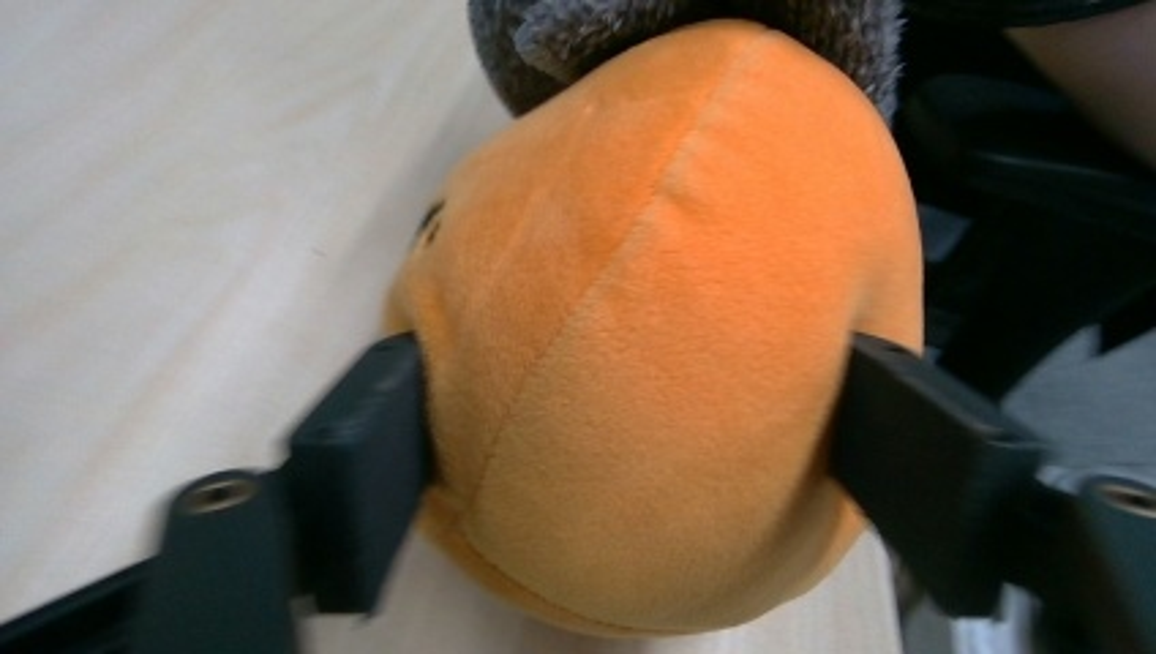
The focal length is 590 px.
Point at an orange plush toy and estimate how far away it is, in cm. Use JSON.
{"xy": [655, 339], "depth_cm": 7.6}
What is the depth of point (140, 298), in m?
0.18
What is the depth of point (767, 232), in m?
0.08
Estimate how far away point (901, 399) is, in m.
0.08
